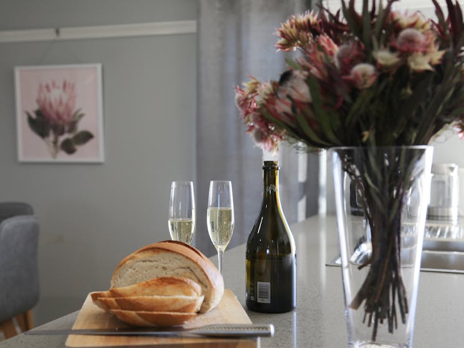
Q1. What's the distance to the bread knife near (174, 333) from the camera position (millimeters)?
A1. 1297mm

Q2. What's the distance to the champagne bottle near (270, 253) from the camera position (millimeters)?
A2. 1527mm

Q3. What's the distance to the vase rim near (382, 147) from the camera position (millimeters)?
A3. 1239mm

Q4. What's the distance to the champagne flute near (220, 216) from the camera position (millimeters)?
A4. 1646mm

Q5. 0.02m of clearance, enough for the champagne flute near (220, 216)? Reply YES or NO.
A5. NO

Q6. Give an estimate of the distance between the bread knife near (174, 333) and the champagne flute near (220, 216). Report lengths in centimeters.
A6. 39.2cm

